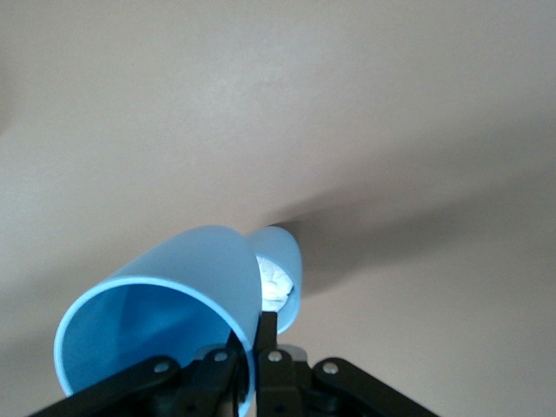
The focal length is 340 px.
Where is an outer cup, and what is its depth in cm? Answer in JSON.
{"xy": [176, 300], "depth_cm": 21.3}
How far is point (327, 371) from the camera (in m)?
0.108
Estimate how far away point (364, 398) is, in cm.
9.5
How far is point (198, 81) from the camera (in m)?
0.335
